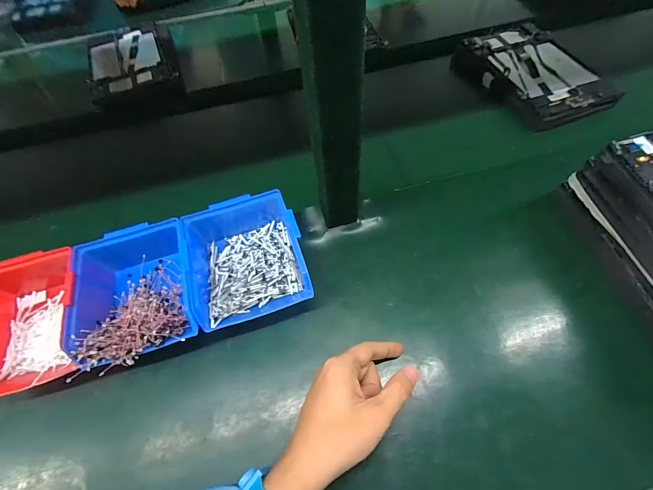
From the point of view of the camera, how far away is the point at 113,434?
33.5 centimetres

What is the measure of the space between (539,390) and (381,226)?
24.4 centimetres

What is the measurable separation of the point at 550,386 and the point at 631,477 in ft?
0.279

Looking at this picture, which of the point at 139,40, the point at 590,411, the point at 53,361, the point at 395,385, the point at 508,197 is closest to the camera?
the point at 395,385

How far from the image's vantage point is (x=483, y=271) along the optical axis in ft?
1.290

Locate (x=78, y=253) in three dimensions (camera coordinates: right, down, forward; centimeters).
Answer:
(-27.0, 1.0, 35.0)

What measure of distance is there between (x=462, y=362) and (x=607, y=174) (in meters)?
0.255

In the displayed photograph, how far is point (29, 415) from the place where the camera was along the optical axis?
1.191 feet

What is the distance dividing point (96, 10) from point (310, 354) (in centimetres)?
103.8

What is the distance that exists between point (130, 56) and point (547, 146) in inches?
29.87

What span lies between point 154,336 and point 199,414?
93mm

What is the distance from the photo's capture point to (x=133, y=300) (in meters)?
0.359

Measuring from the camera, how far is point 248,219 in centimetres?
43.6

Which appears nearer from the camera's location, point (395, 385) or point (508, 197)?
point (395, 385)

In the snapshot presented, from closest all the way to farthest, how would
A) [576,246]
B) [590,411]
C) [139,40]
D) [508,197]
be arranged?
[590,411] < [576,246] < [508,197] < [139,40]

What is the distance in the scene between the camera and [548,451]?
11.66 inches

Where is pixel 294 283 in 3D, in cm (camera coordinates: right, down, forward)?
(-3.7, 4.5, 37.9)

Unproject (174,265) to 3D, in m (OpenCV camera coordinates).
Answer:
(-0.193, 0.026, 0.408)

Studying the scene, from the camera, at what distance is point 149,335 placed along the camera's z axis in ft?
1.083

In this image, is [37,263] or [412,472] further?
[37,263]

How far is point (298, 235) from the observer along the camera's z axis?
13.79 inches

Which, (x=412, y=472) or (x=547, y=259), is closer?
(x=412, y=472)

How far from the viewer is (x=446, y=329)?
0.356 meters
